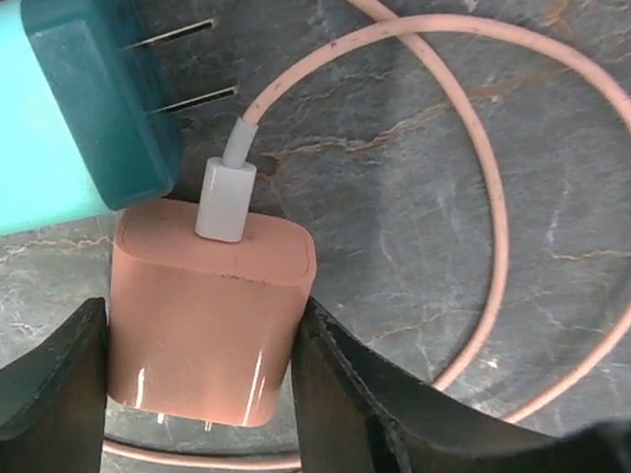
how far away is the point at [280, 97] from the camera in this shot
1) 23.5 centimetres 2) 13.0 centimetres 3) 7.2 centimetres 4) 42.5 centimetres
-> 2
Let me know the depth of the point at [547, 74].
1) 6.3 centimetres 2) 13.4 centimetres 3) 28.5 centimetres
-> 2
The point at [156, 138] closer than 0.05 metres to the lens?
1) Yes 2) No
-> 2
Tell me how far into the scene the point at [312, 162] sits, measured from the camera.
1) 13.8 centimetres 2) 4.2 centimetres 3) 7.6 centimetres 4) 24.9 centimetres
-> 1
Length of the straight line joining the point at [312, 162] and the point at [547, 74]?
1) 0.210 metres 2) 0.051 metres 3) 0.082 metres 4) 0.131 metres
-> 2
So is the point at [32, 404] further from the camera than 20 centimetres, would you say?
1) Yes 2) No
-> 2
